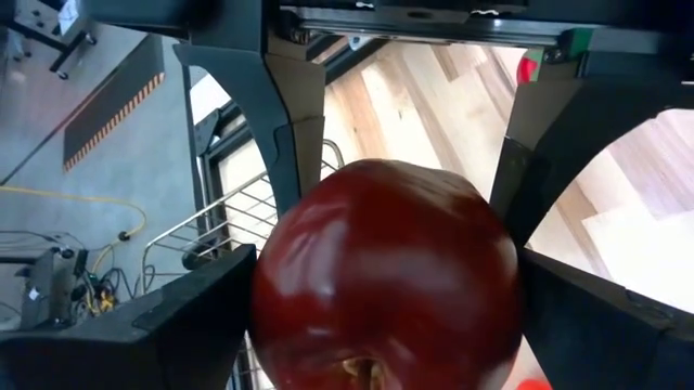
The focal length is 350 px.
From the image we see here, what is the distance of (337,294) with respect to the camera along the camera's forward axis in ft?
0.235

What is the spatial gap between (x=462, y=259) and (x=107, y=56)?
387.8 centimetres

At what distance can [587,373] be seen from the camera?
73mm

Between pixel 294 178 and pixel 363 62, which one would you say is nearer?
pixel 294 178

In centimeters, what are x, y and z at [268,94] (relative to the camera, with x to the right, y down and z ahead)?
(-2.4, -3.0, 10.2)

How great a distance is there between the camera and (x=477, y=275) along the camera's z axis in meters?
0.075

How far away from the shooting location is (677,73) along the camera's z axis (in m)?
0.075

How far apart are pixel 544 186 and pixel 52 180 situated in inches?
161.54

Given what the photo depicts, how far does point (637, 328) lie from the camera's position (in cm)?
6.1

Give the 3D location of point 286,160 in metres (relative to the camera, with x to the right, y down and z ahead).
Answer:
(-0.021, -0.012, 0.115)

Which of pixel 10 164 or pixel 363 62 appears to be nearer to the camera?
pixel 363 62

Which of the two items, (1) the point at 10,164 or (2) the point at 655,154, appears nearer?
(2) the point at 655,154

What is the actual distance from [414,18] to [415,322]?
0.081m

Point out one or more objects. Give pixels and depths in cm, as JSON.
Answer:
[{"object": "dark red apple", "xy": [386, 270], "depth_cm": 7.3}]

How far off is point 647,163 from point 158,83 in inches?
111.26

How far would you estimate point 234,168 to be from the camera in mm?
530

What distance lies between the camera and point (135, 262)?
2.185 m

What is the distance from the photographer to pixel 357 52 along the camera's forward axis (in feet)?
1.425
